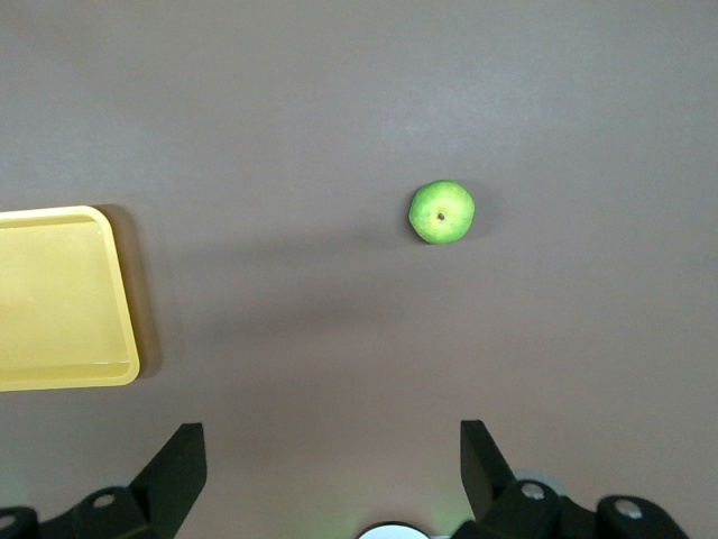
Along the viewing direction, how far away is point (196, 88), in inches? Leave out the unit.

22.0

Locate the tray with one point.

(67, 380)

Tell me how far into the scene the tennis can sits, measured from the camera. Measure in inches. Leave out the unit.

not visible

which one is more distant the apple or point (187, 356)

point (187, 356)

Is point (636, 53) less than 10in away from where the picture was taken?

no

